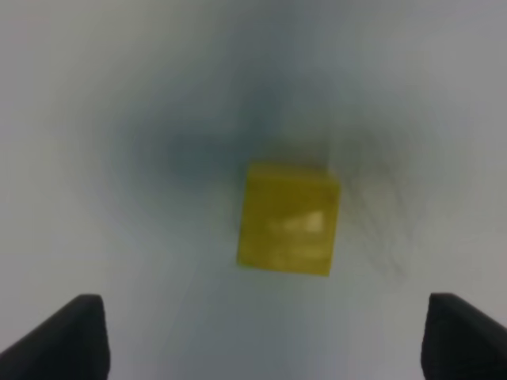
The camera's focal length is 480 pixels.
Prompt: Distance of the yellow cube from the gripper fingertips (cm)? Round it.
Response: Something like 8 cm.

